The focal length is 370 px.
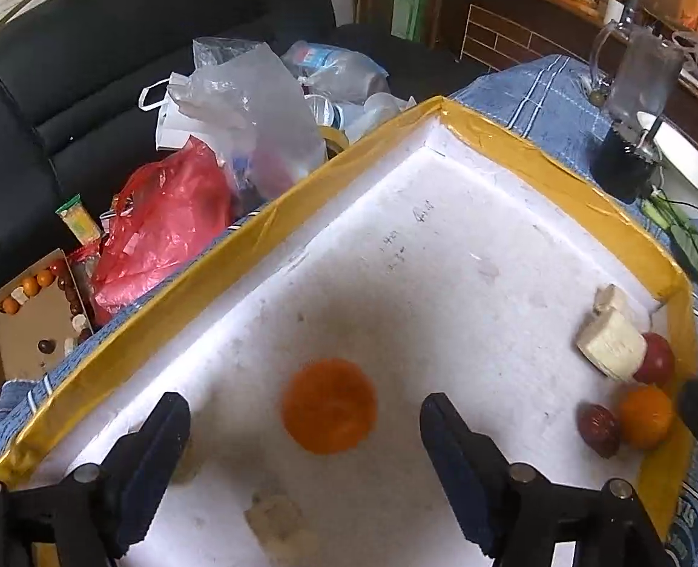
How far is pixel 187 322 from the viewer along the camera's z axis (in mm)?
136

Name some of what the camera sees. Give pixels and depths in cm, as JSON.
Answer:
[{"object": "white foam tray", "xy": [551, 167], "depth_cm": 21.2}]

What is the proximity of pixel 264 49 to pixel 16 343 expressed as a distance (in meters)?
0.663

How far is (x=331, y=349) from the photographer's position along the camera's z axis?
160mm

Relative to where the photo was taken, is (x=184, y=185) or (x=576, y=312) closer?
(x=576, y=312)

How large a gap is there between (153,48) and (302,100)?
393 mm

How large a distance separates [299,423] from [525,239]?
17.4 cm

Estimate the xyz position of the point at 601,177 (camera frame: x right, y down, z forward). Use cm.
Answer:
(23.4, -9.7, 27.6)

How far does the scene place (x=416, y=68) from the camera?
0.833 meters

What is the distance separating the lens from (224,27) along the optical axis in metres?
0.686

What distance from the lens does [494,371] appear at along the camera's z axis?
0.546 ft

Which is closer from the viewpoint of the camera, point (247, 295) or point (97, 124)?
point (247, 295)

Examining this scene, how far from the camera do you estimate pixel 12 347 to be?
0.435m

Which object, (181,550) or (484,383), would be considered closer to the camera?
(181,550)

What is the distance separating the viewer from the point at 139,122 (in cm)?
60.6

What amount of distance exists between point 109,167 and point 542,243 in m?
0.726

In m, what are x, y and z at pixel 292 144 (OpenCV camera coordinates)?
(-0.078, -0.203, 0.515)

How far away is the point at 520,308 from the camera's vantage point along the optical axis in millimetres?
189
